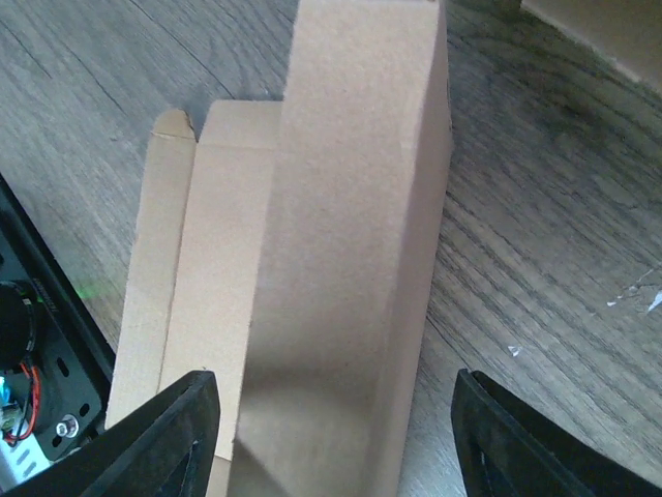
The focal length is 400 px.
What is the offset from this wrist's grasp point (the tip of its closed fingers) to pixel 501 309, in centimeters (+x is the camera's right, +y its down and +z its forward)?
(8.3, -0.5, 10.3)

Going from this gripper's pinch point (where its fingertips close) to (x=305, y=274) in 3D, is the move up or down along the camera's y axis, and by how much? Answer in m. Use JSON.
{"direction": "up", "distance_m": 0.029}

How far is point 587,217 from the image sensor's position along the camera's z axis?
187 millimetres

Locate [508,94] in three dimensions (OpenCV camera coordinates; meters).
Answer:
(0.090, -0.077, 0.202)

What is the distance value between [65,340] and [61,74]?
0.21m

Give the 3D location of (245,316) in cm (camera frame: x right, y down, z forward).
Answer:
(-5.1, 4.1, 24.7)

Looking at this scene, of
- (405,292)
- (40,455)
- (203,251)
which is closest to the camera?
(405,292)

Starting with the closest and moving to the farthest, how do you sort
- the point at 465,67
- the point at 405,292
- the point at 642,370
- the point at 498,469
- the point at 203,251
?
the point at 498,469 < the point at 405,292 < the point at 642,370 < the point at 465,67 < the point at 203,251

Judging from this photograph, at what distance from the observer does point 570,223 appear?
0.19 metres

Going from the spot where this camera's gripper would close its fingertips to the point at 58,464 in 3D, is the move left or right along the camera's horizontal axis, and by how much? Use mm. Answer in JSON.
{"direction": "left", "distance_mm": 40}

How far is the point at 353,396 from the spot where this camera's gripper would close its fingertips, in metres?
0.01

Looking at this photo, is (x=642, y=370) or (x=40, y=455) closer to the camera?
(x=642, y=370)

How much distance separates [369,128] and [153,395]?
0.843 feet

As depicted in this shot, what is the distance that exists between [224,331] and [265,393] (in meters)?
0.17

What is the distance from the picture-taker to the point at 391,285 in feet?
0.26

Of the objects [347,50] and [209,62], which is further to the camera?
[209,62]

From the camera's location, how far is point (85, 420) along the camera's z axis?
27.5 centimetres

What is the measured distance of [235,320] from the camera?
0.25m

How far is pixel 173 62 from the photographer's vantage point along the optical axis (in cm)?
27.7

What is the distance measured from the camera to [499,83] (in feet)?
0.67

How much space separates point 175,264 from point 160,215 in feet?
0.12

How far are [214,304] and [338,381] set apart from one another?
7.43 inches

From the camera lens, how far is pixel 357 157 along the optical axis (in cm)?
8.2

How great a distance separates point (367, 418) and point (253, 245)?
0.18 metres

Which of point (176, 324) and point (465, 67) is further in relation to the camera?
point (176, 324)

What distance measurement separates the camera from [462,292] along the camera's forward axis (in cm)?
20.5

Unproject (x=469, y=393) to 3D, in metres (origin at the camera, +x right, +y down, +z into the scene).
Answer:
(0.031, 0.032, 0.089)
